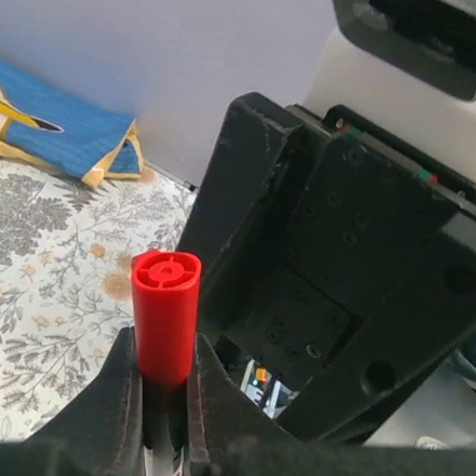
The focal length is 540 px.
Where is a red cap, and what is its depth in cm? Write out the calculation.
Pixel: (165, 272)
Opposite edges: (156, 382), (168, 253)
Span in the image = sqrt((168 - 156)^2 + (382 - 253)^2) = 130 px
Physical span ≈ 2.6 cm
Depth = focal length * physical span / span in the image = 540 * 2.6 / 130 = 10.8 cm
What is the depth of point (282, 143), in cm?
14.2
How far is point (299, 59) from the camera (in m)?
0.708
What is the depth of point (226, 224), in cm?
15.6
